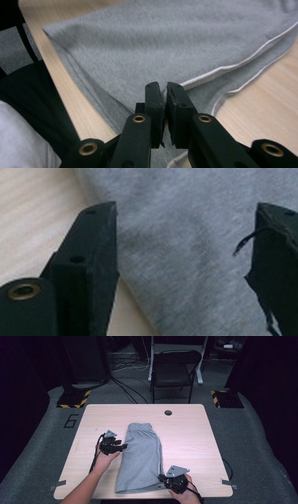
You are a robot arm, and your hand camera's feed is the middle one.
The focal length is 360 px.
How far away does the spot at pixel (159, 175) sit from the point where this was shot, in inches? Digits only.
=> 6.7
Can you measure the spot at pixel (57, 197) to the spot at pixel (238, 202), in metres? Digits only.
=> 0.090
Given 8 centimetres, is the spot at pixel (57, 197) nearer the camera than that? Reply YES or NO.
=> NO
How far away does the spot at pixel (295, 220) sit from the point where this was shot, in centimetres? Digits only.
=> 9.2
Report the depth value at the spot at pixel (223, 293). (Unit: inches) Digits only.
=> 5.7
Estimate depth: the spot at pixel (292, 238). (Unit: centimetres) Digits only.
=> 8.5
